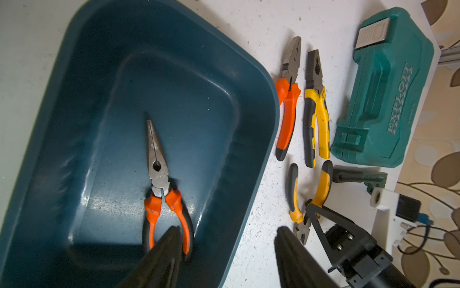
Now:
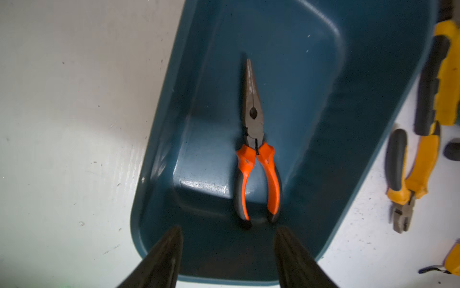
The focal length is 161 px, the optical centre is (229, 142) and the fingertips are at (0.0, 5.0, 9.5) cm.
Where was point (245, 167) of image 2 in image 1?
[150, 216]
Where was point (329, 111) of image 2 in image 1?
[230, 157]
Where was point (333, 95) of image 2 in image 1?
[233, 144]
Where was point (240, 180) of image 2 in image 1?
[148, 229]
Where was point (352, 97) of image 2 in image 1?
[244, 148]
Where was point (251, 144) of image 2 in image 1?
[157, 194]
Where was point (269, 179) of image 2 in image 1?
[180, 222]
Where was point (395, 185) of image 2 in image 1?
[292, 208]
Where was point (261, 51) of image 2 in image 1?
[164, 111]
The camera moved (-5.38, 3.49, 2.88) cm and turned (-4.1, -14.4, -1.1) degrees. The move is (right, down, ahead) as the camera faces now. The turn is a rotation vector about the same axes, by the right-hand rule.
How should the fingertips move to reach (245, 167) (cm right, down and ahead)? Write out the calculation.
In image 1: (150, 216)
Lens distortion: small
With the camera's turn undone = (150, 216) rotated by (4.1, 14.4, 1.1) degrees = (196, 196)
Parallax in x = 196 - 245 = -49 px
Pixels from centre = 196 - 229 = -33 px
Depth = (focal length * move right - pixels from centre * move ahead) / parallax = (161 * (-5.38) - (-33) * 2.88) / (-49) = (-866.18 - (-95.04)) / (-49) = -771.14 / (-49) = 15.7 cm
Right of the camera ≈ 1.5 cm
Down from the camera ≈ 2.2 cm
From the fingertips = (right, down, depth) - fingertips = (1.5, 2.2, 15.7) - (0.0, 5.0, 9.5) = (1.5, -2.8, 6.2) cm
Between the fingers? no
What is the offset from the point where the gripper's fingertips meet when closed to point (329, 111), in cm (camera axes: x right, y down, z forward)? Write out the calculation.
In image 1: (230, 157)
Lens distortion: small
With the camera's turn undone = (230, 157) rotated by (4.1, 14.4, 1.1) degrees = (271, 146)
Parallax in x = 271 - 329 = -58 px
Pixels from centre = 271 - 229 = 42 px
Depth = (focal length * move right - pixels from centre * move ahead) / parallax = (161 * (-5.38) - 42 * 2.88) / (-58) = (-866.18 - 120.96) / (-58) = -987.14 / (-58) = 17.0 cm
Right of the camera ≈ 10.6 cm
Down from the camera ≈ -3.1 cm
From the fingertips = (right, down, depth) - fingertips = (10.6, -3.1, 17.0) - (0.0, 5.0, 9.5) = (10.6, -8.1, 7.5) cm
Between the fingers? no
